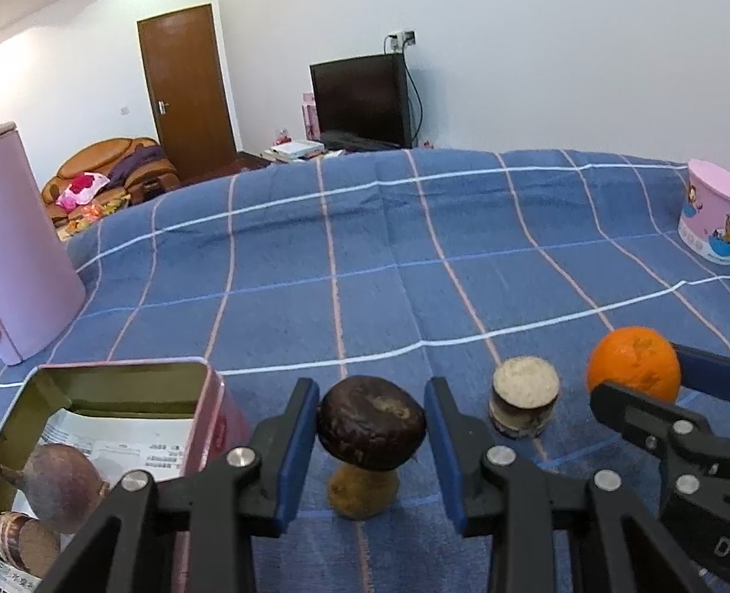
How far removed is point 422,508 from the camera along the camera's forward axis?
13.1 cm

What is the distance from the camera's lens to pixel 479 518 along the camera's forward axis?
6.4 cm

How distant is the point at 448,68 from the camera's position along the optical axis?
1.234 meters

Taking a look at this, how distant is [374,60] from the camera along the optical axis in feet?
4.407

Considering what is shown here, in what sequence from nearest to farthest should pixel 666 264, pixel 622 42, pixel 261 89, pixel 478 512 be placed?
pixel 478 512, pixel 666 264, pixel 622 42, pixel 261 89

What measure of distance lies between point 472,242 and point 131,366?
0.877ft

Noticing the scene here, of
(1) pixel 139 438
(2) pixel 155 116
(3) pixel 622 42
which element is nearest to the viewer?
(1) pixel 139 438

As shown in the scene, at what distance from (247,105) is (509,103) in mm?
3018

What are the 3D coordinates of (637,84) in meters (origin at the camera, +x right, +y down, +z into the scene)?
(0.776, -0.606, 0.676)

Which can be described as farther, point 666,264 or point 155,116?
point 155,116

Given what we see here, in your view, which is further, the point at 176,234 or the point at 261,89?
the point at 261,89

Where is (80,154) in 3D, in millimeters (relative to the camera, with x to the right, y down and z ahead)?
(-2812, -1398, 2536)

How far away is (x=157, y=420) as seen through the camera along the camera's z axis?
175mm

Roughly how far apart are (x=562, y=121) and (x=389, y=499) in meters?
1.234

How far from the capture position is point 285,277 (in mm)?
285

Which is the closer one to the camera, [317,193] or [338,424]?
[338,424]

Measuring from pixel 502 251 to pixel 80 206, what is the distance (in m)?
3.198

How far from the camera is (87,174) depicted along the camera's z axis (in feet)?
7.882

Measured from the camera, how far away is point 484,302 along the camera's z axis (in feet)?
0.773

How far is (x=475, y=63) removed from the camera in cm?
112.0

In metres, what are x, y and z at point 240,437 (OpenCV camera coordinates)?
(-0.060, 0.067, 0.157)

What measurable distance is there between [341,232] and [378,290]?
76 millimetres

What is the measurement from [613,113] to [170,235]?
3.799 feet
